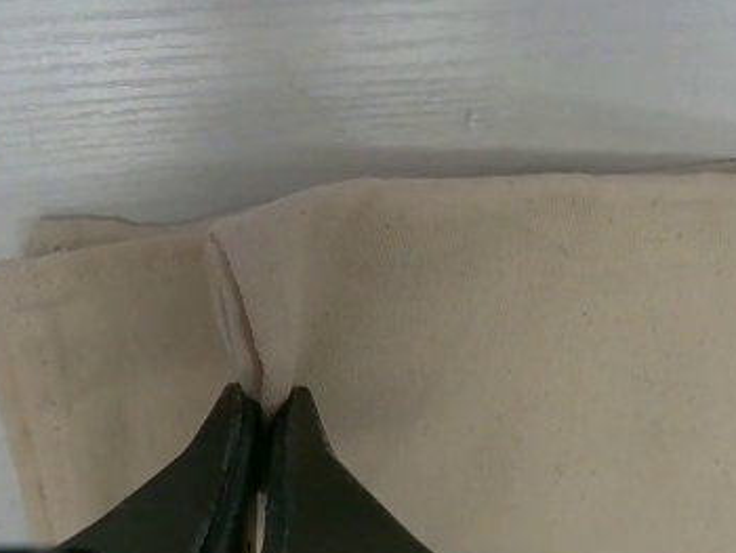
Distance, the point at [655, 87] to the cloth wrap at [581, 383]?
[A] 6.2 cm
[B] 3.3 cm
A
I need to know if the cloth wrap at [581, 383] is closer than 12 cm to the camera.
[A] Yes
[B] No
B
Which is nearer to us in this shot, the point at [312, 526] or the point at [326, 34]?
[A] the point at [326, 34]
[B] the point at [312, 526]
B
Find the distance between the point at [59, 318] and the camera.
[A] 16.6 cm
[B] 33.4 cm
A
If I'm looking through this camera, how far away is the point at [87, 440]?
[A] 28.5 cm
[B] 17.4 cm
B
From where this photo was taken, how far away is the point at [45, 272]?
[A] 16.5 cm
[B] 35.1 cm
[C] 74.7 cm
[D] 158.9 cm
A
